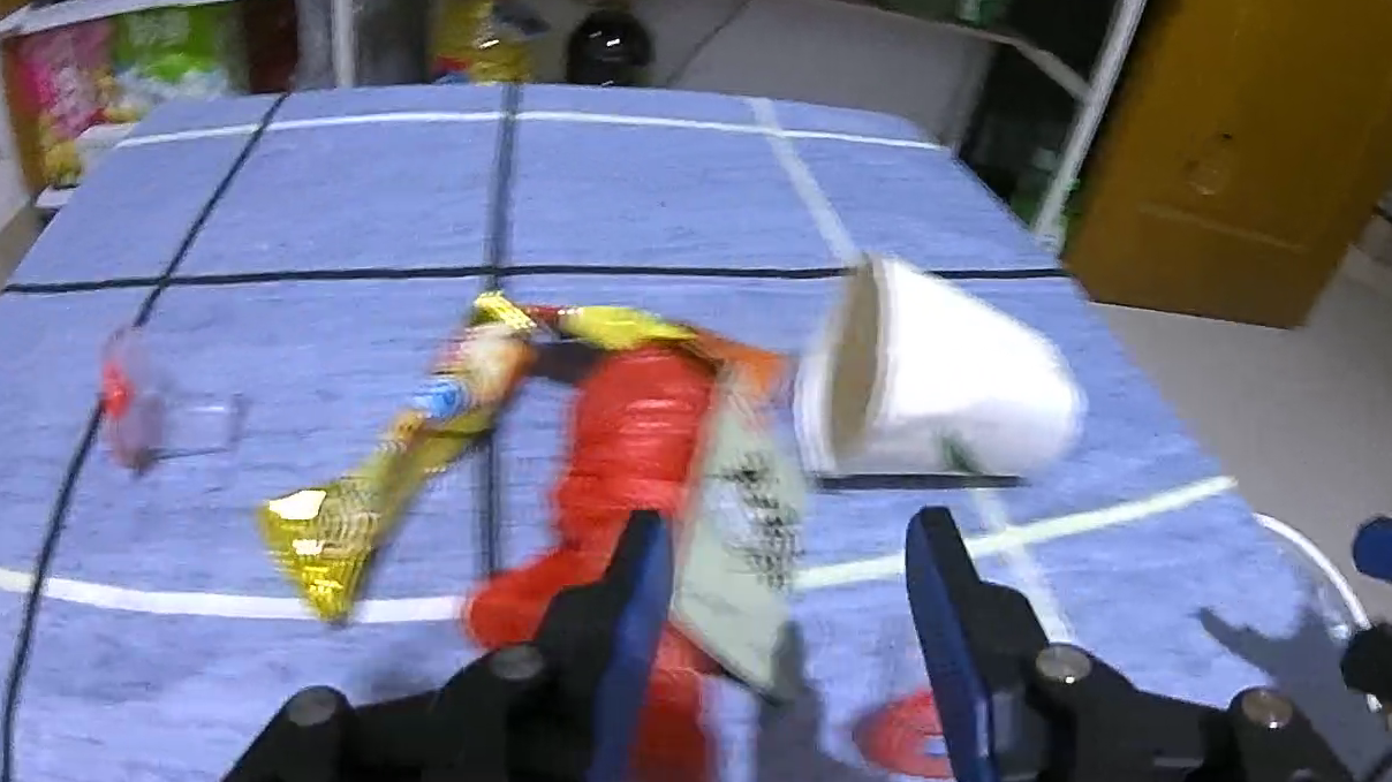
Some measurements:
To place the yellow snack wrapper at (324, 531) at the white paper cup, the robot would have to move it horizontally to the right in the image.
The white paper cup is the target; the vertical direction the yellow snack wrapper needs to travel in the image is up.
